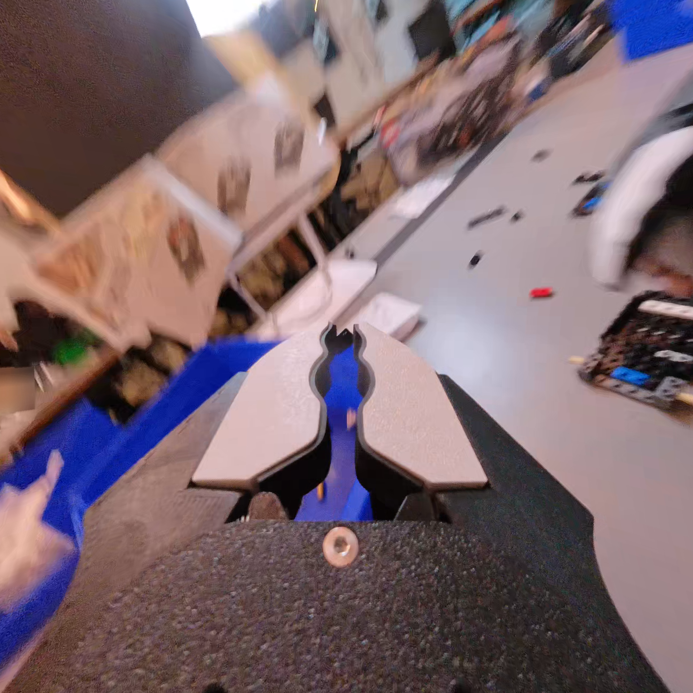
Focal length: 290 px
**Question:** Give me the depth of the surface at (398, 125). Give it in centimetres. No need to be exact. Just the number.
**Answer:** 56

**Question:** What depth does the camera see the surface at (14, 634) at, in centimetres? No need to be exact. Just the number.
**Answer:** 32

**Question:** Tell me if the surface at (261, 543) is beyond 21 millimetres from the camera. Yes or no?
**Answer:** yes

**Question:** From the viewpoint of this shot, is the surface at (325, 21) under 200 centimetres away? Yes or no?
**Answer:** no

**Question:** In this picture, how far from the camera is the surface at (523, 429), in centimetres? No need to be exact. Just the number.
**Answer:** 21

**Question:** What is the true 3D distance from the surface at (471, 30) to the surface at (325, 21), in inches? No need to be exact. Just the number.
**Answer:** 86

